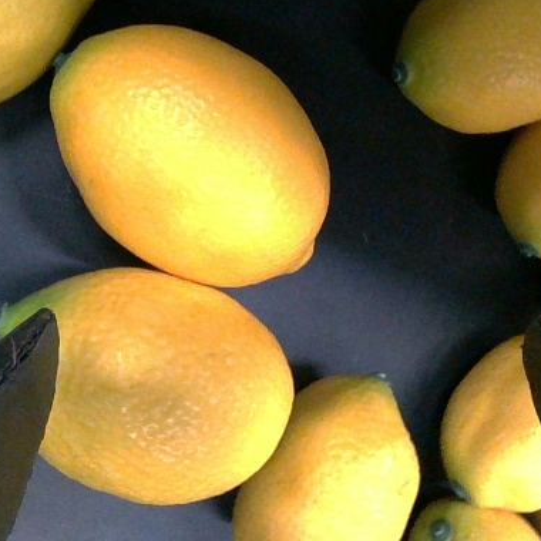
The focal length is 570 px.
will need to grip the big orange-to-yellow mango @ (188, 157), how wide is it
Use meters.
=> 0.080 meters
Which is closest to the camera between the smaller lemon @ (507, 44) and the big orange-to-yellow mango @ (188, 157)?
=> the big orange-to-yellow mango
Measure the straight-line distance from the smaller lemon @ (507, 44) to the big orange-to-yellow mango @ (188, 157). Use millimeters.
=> 122 millimeters
